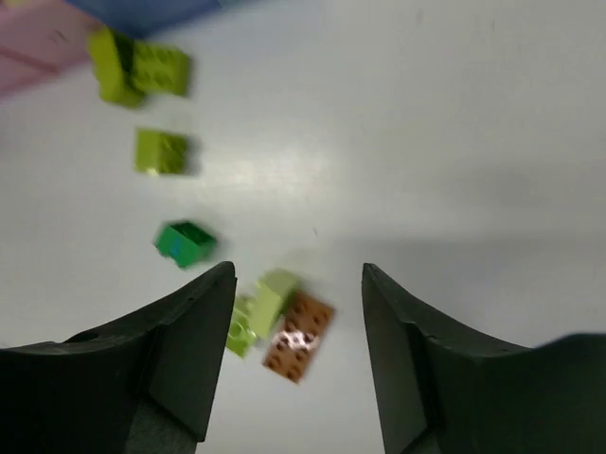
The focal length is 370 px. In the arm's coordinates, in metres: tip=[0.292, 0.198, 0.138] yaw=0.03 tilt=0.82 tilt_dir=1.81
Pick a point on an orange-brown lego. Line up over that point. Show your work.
Orange-brown lego: pixel (297, 340)
Going straight down, the gripper lands at: (341, 238)
Gap right in the image ≈ -0.030 m
Gap up in the image ≈ -0.075 m
Image right, in the arm's axes = (cos(yaw), sin(yaw)) = (cos(0.03), sin(0.03)) = (1.000, 0.030)
Image up, in the arm's axes = (-sin(yaw), cos(yaw)) = (-0.030, 1.000)
Move = gap right * image right + gap up * image up = -0.030 * (1.000, 0.030) + (-0.075) * (-0.030, 1.000) = (-0.028, -0.076) m
Goal = tip + move = (0.292, 0.198) + (-0.028, -0.076) = (0.264, 0.122) m
Length of the move = sqrt((-0.028)^2 + (-0.076)^2) = 0.081 m
Lined up before the move (within 0.02 m)? 0.081 >= 0.02, so no
